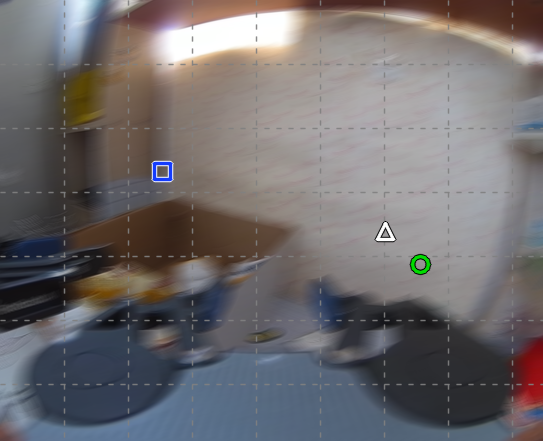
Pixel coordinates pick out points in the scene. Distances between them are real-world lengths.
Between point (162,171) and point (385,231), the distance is 404 millimetres.
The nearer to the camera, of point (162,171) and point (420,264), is point (420,264).
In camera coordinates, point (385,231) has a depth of 307 millimetres.
